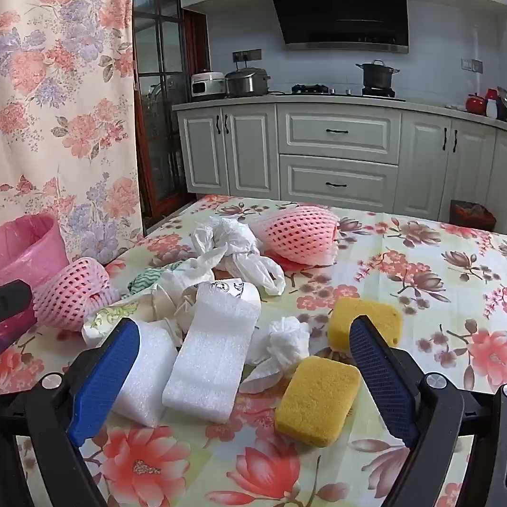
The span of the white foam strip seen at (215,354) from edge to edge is 0.050 m.
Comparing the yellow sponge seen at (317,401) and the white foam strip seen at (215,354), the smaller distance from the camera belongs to the yellow sponge.
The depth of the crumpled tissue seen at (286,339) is 0.222 m.
